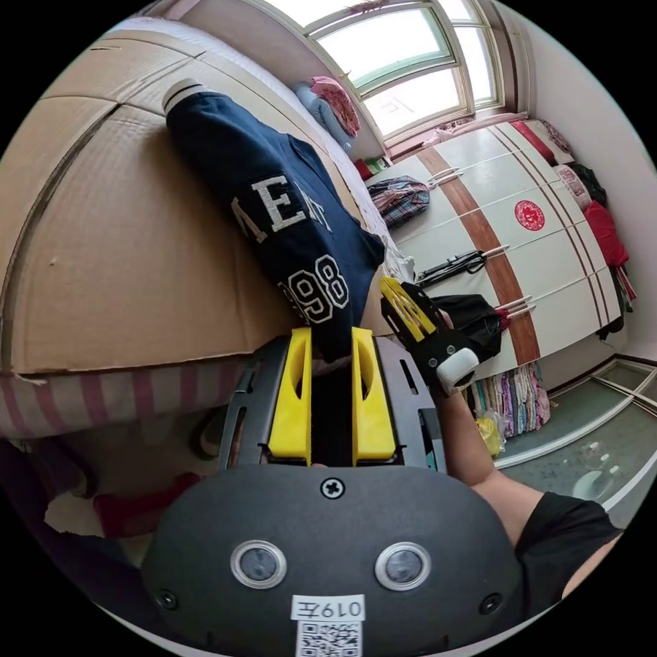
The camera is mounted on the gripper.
the depth at point <422, 165> in m? Format: JSON
Answer:
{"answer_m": 2.08}
the depth at point <481, 263> in m? Format: JSON
Answer:
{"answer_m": 1.75}
the depth at point <448, 257> in m? Format: JSON
Answer:
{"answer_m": 1.97}
the depth at point <458, 193> in m? Format: JSON
Answer:
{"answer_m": 1.87}
